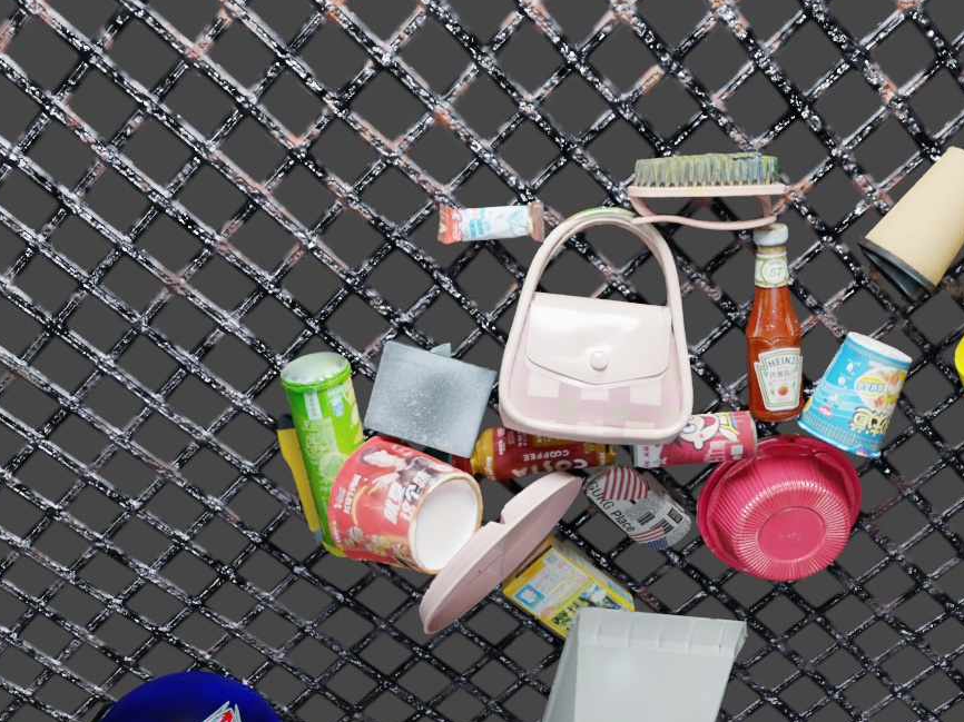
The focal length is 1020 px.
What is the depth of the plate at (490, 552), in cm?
108.2
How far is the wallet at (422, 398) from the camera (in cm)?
106.8
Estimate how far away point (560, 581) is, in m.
1.20
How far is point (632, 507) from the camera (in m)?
1.12
